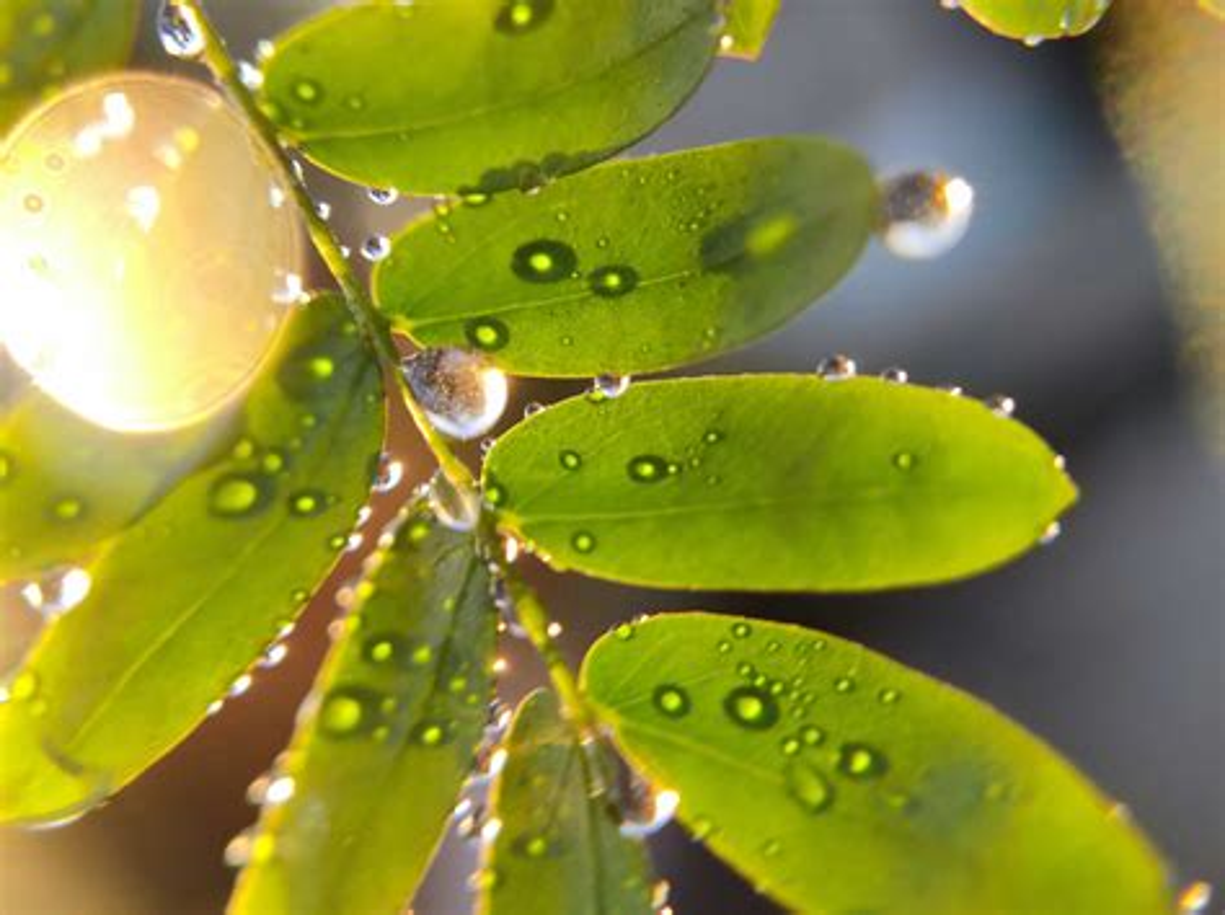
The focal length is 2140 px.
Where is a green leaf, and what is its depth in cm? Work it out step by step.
Location: (776, 484)
Edges: (487, 484), (1071, 489)
Span in pixels = √((1071 − 487)² + (489 − 484)²) = 584 px
True span ≈ 1.6 cm
Distance = focal length × true span ÷ span in pixels = 2140 × 1.6 ÷ 584 = 5.9 cm
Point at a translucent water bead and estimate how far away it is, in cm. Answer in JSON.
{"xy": [923, 213], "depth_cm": 6.2}
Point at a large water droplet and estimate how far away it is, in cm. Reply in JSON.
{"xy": [458, 391], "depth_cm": 6.3}
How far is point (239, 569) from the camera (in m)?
0.06
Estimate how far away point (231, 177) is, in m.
0.06
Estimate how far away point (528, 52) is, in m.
0.06
